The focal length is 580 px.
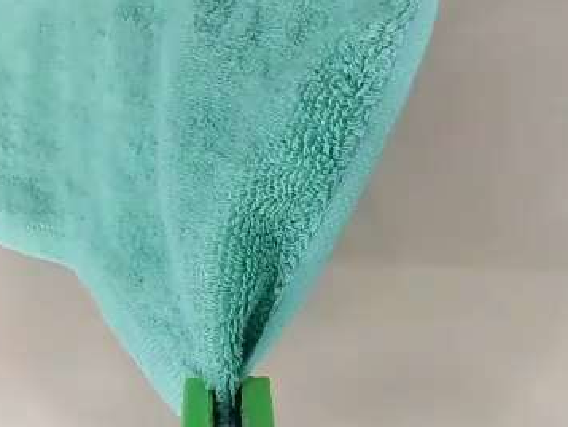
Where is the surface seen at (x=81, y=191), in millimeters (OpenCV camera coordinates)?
(-104, -12, 286)

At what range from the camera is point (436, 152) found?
25.9cm

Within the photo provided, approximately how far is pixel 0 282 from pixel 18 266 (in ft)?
0.064

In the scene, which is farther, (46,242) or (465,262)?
(46,242)

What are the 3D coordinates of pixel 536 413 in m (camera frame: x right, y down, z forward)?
(0.146, 0.110, 0.294)

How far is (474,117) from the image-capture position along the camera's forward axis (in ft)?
0.825

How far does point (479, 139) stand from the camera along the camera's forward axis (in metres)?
0.254

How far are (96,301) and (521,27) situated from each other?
25.6 cm

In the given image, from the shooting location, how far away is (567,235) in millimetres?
262

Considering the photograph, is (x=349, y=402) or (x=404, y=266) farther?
(x=349, y=402)

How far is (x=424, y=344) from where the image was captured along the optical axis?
29.0 cm

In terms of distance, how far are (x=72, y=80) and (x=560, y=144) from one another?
9.28 inches

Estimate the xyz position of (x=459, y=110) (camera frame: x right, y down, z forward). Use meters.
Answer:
(0.079, -0.047, 0.252)

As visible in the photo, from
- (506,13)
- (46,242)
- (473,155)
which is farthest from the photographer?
(46,242)

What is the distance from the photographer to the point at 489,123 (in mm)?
251

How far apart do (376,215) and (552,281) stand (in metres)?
0.098

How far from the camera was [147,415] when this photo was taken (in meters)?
0.329

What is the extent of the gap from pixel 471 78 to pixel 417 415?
0.593ft

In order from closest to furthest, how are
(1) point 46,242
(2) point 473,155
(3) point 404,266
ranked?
(2) point 473,155, (3) point 404,266, (1) point 46,242

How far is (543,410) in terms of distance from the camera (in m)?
0.293

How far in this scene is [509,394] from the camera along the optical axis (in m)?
0.292

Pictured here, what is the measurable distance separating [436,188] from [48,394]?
0.265 m
